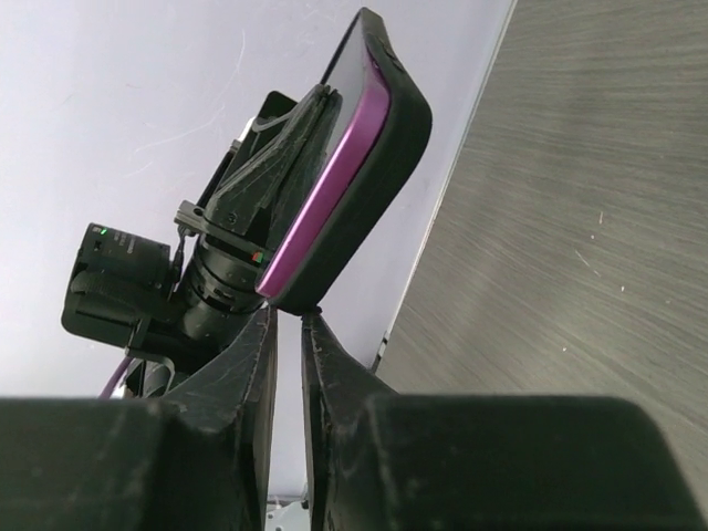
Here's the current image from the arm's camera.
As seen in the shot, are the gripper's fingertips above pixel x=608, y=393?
yes
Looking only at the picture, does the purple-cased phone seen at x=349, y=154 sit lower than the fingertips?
no
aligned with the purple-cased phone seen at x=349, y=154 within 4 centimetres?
no
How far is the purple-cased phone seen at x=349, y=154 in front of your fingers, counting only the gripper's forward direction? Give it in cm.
1.2
